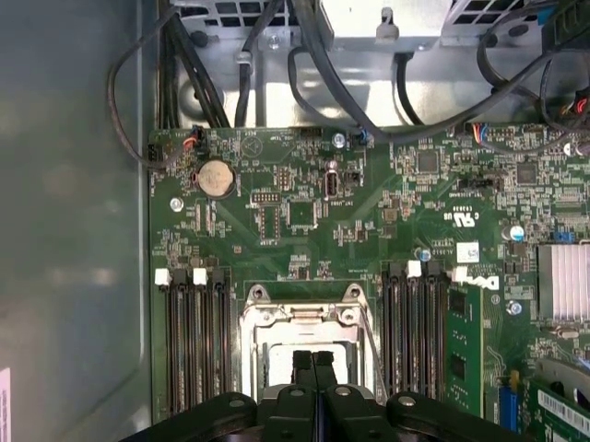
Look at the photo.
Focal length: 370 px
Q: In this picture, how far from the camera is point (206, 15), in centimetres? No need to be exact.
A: 21 centimetres.
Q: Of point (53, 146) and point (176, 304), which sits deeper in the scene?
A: Point (176, 304).
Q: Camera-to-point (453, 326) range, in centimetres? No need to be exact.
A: 20 centimetres.
